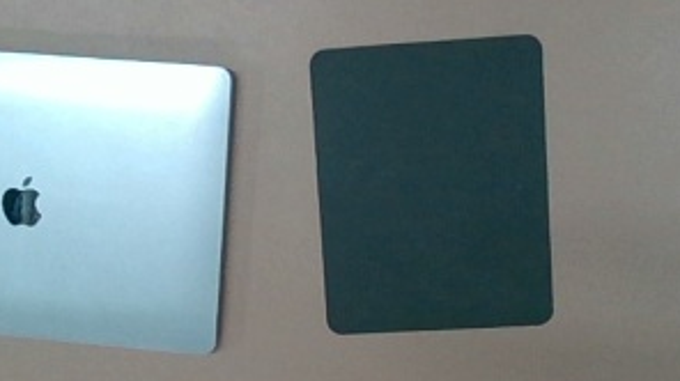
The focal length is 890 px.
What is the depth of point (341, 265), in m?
0.655
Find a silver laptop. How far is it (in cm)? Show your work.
Pixel: (19, 193)
Edges: (13, 333), (32, 56)
Apparent span = √((32 - 13)² + (333 - 56)²) = 278 px
True span ≈ 20.9 cm
Distance = focal length × true span / apparent span = 890 × 20.9 / 278 = 66.9 cm
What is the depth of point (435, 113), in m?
0.638
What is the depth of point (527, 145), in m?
0.636
